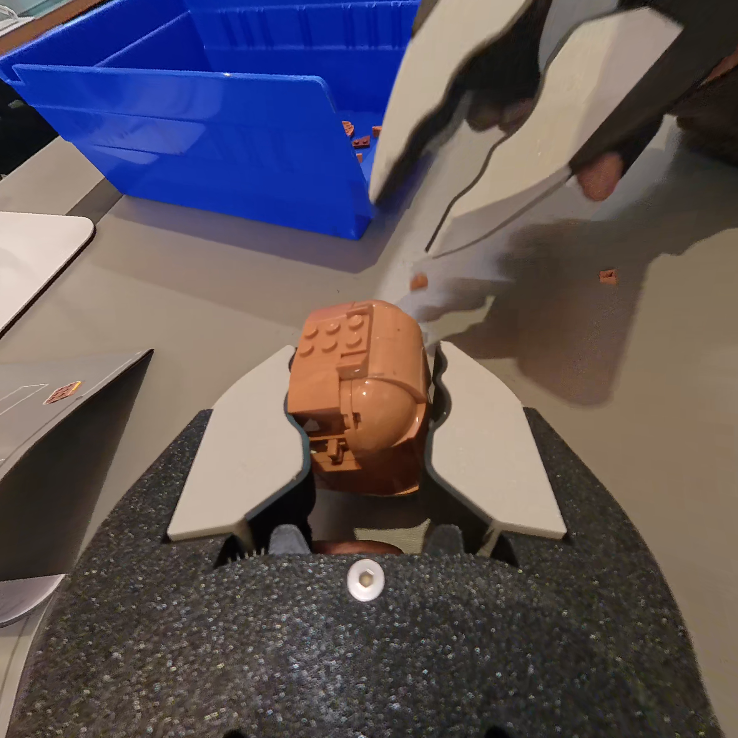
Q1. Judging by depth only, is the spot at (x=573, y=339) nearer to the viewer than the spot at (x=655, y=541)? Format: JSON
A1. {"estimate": false}

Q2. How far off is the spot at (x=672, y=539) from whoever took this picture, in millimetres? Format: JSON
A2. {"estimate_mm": 129}

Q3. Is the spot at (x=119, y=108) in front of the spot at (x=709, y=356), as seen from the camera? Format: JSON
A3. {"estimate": false}

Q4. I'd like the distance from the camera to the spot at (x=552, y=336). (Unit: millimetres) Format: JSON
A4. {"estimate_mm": 181}

